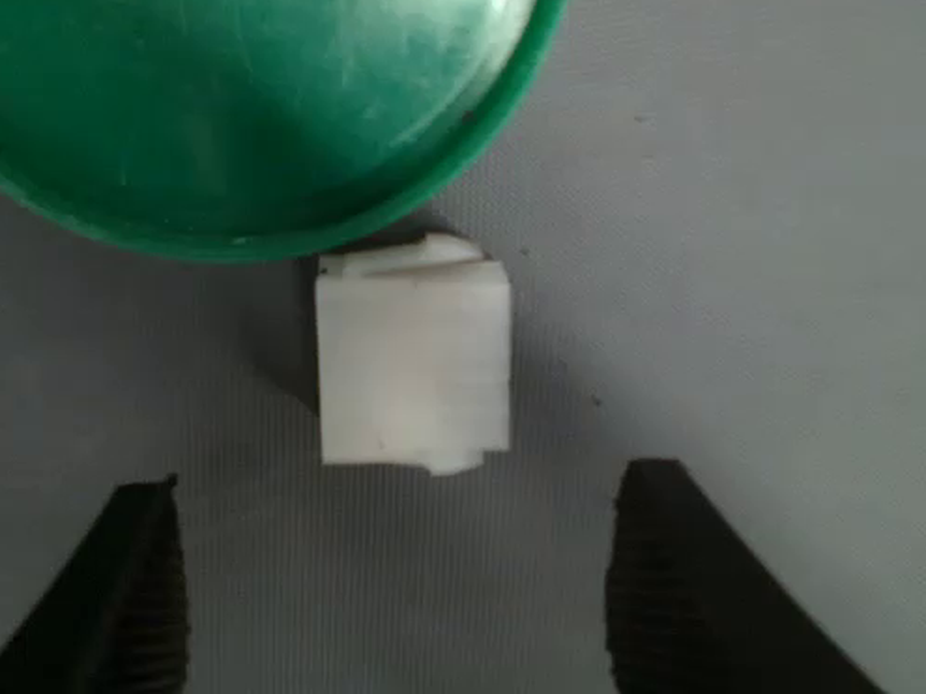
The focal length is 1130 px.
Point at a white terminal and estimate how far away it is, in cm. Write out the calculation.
Position in the image: (414, 365)
Opposite edges: (412, 240), (412, 466)
Size in pixels = 466 - 240 = 226 px
Physical size ~ 2.9 cm
Depth = focal length * physical size / size in pixels = 1130 * 2.9 / 226 = 14.5 cm
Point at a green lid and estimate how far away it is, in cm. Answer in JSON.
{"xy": [193, 2], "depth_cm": 14.1}
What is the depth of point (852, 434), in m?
0.160
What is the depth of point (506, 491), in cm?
16.2
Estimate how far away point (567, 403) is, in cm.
15.9
